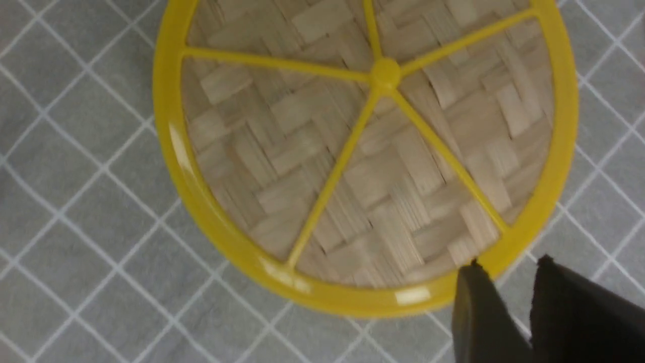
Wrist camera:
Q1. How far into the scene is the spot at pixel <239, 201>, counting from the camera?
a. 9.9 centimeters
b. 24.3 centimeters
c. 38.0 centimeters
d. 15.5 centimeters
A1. b

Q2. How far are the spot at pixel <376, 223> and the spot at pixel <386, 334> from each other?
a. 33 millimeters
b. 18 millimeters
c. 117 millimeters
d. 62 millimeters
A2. c

